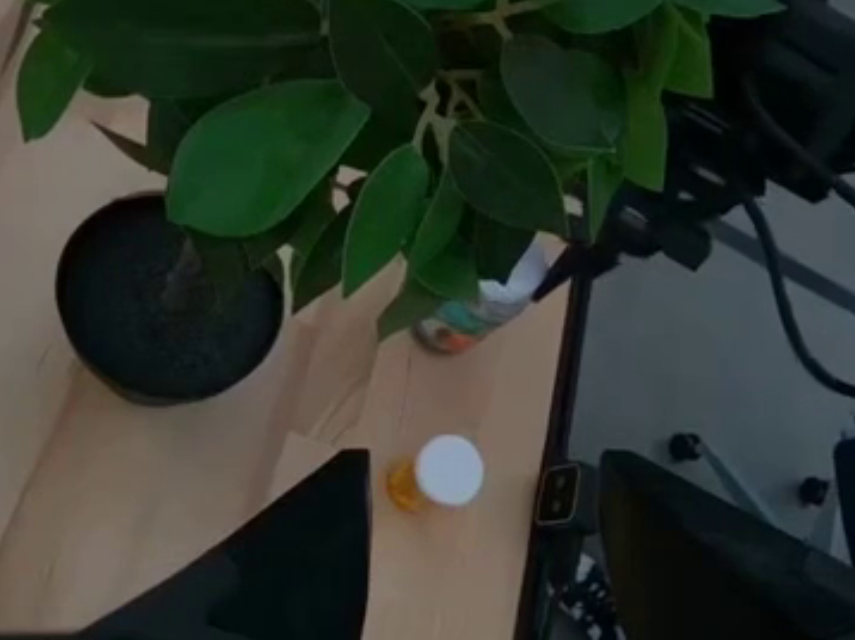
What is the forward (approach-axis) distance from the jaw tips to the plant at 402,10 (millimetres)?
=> 55 mm
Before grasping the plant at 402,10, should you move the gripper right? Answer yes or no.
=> No
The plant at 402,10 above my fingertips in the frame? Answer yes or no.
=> Yes
